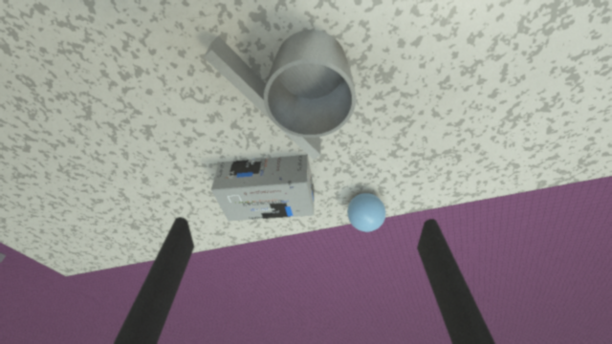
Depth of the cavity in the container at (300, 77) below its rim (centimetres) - 4.2cm
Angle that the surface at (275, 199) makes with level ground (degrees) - 0 degrees
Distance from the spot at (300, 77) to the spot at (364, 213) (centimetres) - 15.0cm
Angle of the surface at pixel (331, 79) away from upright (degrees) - 90 degrees
